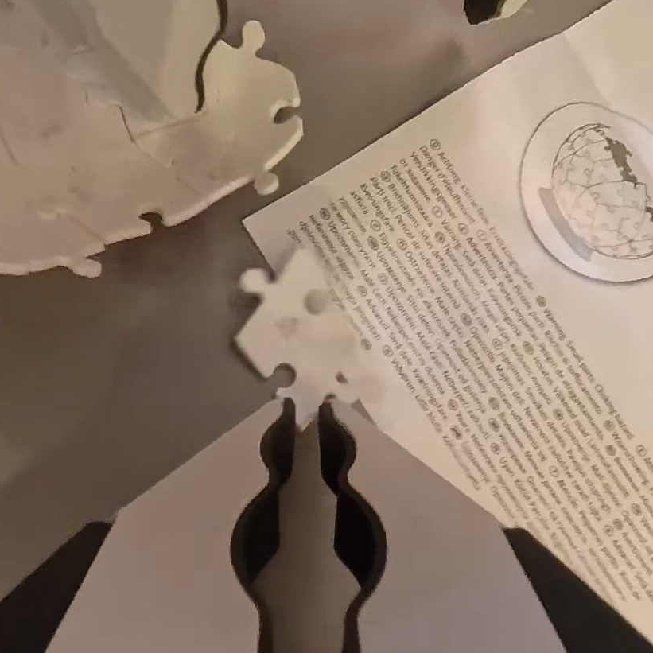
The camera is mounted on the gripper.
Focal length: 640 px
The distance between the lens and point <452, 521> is 9.3 centimetres.
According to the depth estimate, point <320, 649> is 14.0 centimetres from the camera.
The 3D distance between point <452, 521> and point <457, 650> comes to 2.5 centimetres.
